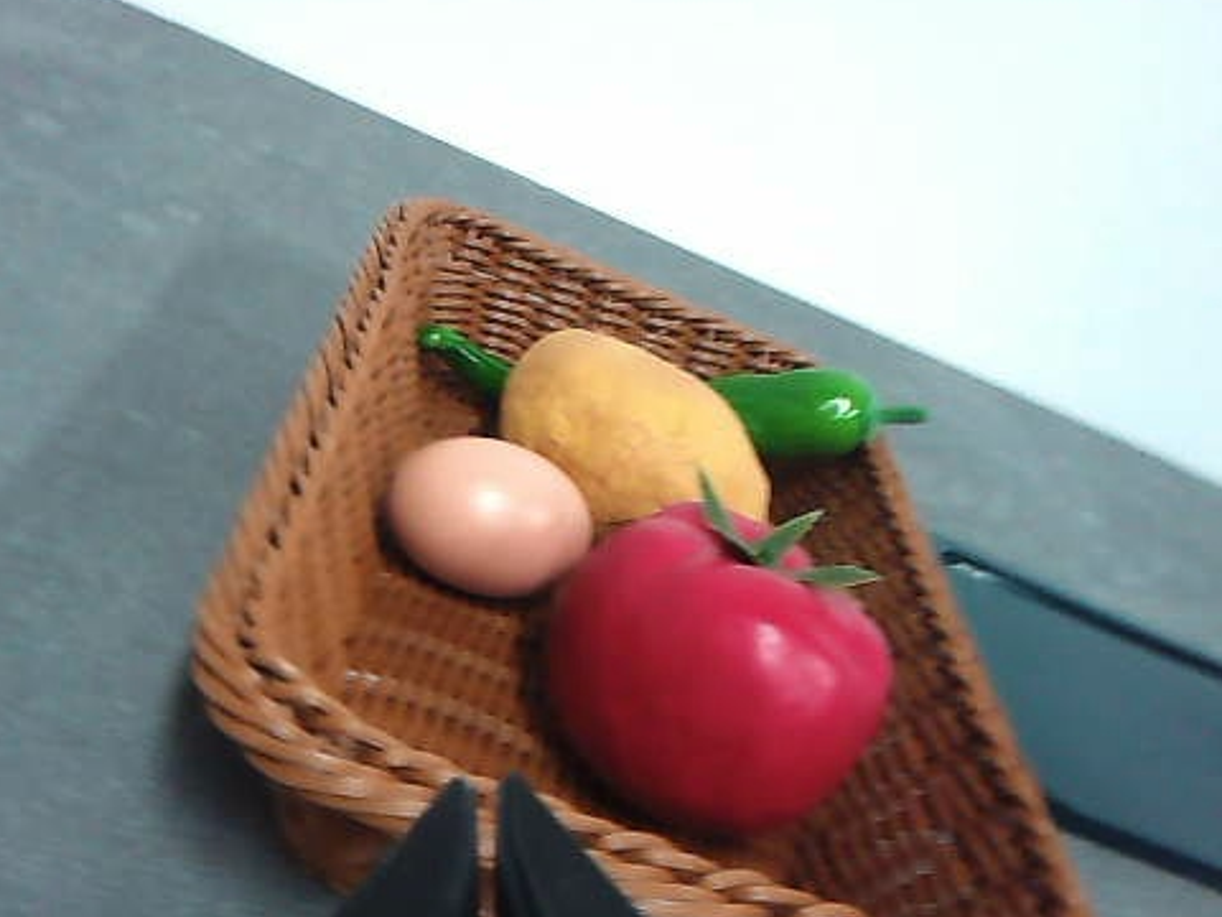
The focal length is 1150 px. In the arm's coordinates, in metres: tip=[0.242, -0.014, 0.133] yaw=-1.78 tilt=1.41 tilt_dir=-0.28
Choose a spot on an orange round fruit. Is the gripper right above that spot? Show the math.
Orange round fruit: at (635, 426)
Spot straight below the gripper: below the image
Error right in the image ≈ 0.064 m
Error up in the image ≈ 0.223 m
Image right, in the arm's axes = (cos(yaw), sin(yaw)) = (cos(-1.78), sin(-1.78)) = (-0.208, -0.978)
Image up, in the arm's axes = (-sin(yaw), cos(yaw)) = (0.978, -0.208)
Move = error right × image right + error up × image up = 0.064 × (-0.208, -0.978) + 0.223 × (0.978, -0.208) = (0.205, -0.109) m
Target = tip + move = (0.242, -0.014) + (0.205, -0.109) = (0.447, -0.123) m
Distance to move = √(0.205² + (-0.109)²) = 0.232 m
Lined up (within 0.02 m)? 0.232 ≥ 0.02, so no
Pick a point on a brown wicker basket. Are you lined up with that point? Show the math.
Brown wicker basket: at (416, 689)
Spot straight below the gripper: below the image
Error right in the image ≈ 0.021 m
Error up in the image ≈ 0.143 m
Image right, in the arm's axes = (cos(yaw), sin(yaw)) = (cos(-1.78), sin(-1.78)) = (-0.208, -0.978)
Image up, in the arm's axes = (-sin(yaw), cos(yaw)) = (0.978, -0.208)
Move = error right × image right + error up × image up = 0.021 × (-0.208, -0.978) + 0.143 × (0.978, -0.208) = (0.135, -0.050) m
Target = tip + move = (0.242, -0.014) + (0.135, -0.050) = (0.377, -0.064) m
Distance to move = √(0.135² + (-0.050)²) = 0.144 m
Lined up (within 0.02 m)? 0.144 ≥ 0.02, so no
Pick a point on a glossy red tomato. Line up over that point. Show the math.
Glossy red tomato: at (716, 671)
Spot straight below the gripper: below the image
Error right in the image ≈ 0.071 m
Error up in the image ≈ 0.110 m
Image right, in the arm's axes = (cos(yaw), sin(yaw)) = (cos(-1.78), sin(-1.78)) = (-0.208, -0.978)
Image up, in the arm's axes = (-sin(yaw), cos(yaw)) = (0.978, -0.208)
Move = error right × image right + error up × image up = 0.071 × (-0.208, -0.978) + 0.110 × (0.978, -0.208) = (0.093, -0.092) m
Target = tip + move = (0.242, -0.014) + (0.093, -0.092) = (0.335, -0.106) m
Distance to move = √(0.093² + (-0.092)²) = 0.131 m
Lined up before moving (within 0.02 m)? 0.131 ≥ 0.02, so no
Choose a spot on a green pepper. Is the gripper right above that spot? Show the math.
Green pepper: at (815, 408)
Spot straight below the gripper: below the image
Error right in the image ≈ 0.136 m
Error up in the image ≈ 0.275 m
Image right, in the arm's axes = (cos(yaw), sin(yaw)) = (cos(-1.78), sin(-1.78)) = (-0.208, -0.978)
Image up, in the arm's axes = (-sin(yaw), cos(yaw)) = (0.978, -0.208)
Move = error right × image right + error up × image up = 0.136 × (-0.208, -0.978) + 0.275 × (0.978, -0.208) = (0.241, -0.190) m
Target = tip + move = (0.242, -0.014) + (0.241, -0.190) = (0.483, -0.204) m
Distance to move = √(0.241² + (-0.190)²) = 0.307 m
Lined up (within 0.02 m)? 0.307 ≥ 0.02, so no
